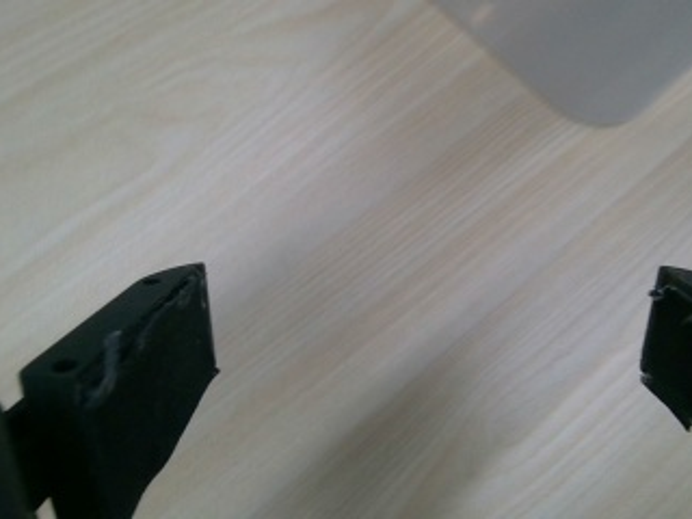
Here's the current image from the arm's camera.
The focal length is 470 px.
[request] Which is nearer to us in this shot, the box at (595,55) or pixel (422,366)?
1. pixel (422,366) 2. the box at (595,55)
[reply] 1. pixel (422,366)
